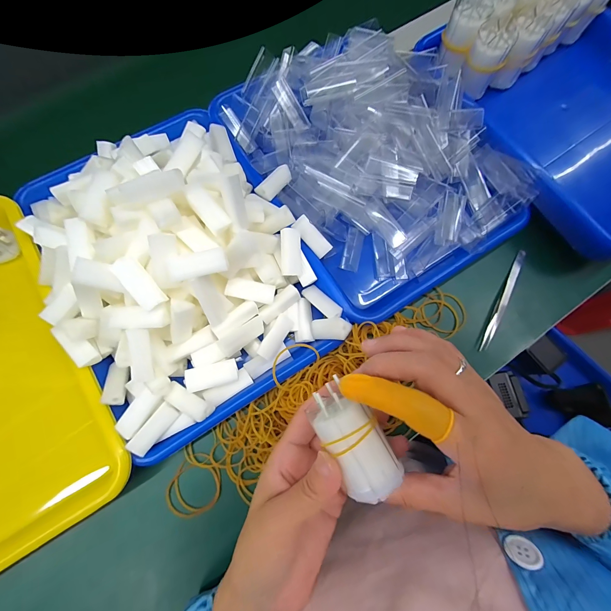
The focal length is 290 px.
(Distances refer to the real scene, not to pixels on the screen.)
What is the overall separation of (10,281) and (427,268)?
49.1cm

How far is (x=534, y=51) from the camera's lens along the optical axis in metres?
0.325

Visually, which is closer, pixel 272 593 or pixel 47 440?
pixel 272 593

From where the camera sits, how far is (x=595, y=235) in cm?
29.7

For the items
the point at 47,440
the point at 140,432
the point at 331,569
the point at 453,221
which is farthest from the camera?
the point at 47,440

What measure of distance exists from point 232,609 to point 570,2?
641 mm

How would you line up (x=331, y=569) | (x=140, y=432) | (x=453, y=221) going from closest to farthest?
1. (x=331, y=569)
2. (x=140, y=432)
3. (x=453, y=221)

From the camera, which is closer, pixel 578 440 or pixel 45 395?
pixel 578 440

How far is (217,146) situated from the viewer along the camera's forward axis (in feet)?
1.058

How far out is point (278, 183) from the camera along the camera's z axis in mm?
310

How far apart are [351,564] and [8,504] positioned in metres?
0.408

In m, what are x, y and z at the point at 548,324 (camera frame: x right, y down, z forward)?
(0.288, 0.022, 0.341)

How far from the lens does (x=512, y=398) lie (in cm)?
48.6

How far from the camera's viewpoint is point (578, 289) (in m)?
0.357

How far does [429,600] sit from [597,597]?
3.53 inches

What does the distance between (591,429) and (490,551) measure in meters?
0.162

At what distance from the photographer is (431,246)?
31.7 cm

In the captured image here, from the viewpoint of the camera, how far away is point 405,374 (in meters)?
0.169

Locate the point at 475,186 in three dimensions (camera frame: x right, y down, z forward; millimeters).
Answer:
(189, -133, 322)

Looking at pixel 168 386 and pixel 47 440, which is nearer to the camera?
pixel 168 386

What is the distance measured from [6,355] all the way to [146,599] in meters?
0.309

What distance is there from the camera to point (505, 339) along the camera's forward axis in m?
0.320

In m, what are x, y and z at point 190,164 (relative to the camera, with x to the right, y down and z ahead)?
(-0.107, -0.130, 0.266)
